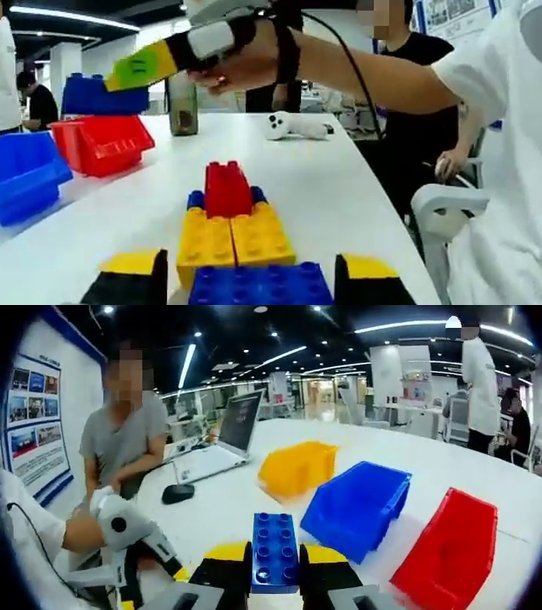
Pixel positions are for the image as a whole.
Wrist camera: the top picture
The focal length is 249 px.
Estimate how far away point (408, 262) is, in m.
0.12
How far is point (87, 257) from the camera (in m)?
0.14
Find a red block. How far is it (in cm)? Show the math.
Pixel: (229, 186)
Opposite edges: (205, 190), (252, 188)
Apparent span = sqrt((252 - 205)**2 + (190 - 188)**2) = 47 px
Actual span ~ 3.3 cm
Depth = focal length * actual span / apparent span = 249 * 3.3 / 47 = 17.5 cm
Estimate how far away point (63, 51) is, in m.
4.74
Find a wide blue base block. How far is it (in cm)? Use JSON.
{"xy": [260, 298], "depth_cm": 9.5}
